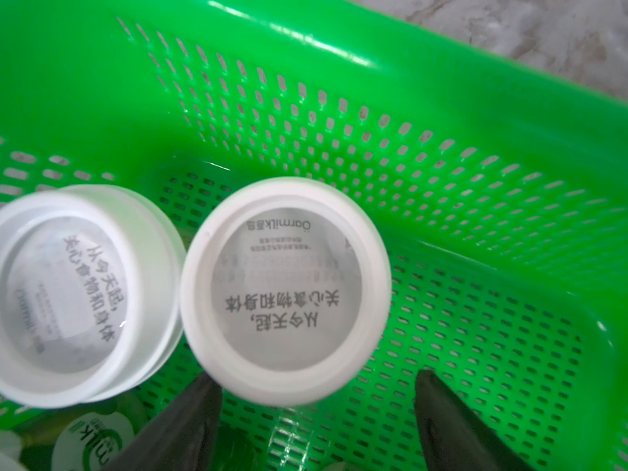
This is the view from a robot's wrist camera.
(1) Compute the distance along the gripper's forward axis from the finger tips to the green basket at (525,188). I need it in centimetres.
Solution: 2.7 cm
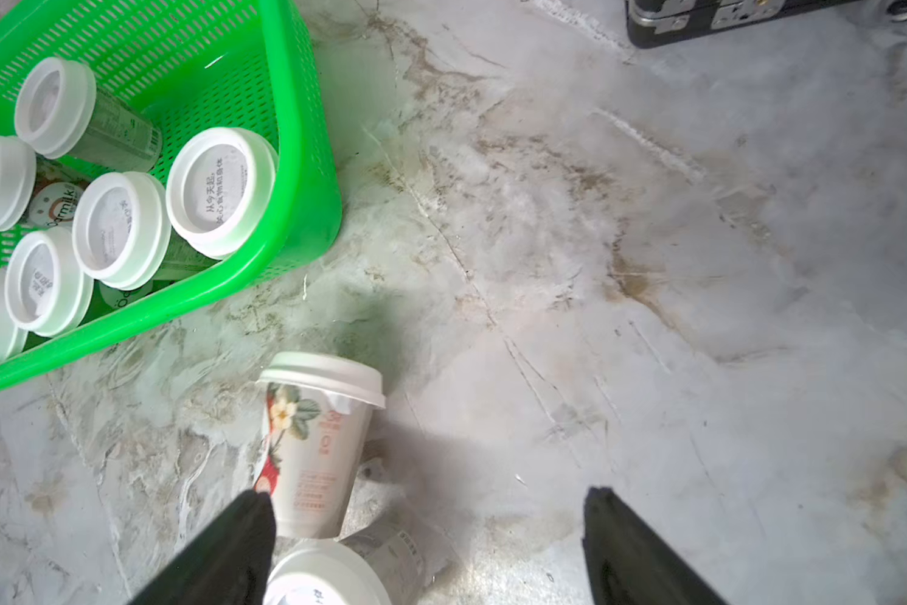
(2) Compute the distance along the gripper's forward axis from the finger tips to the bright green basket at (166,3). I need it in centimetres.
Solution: 30.6 cm
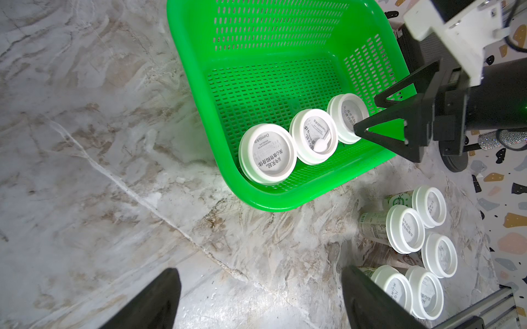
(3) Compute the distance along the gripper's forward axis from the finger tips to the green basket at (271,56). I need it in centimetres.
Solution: 32.2 cm
